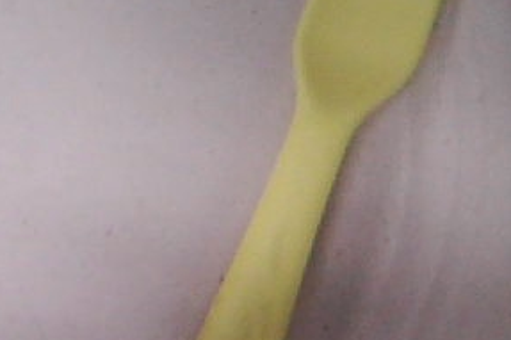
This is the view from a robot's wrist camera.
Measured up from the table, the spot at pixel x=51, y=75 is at 0.000 metres.
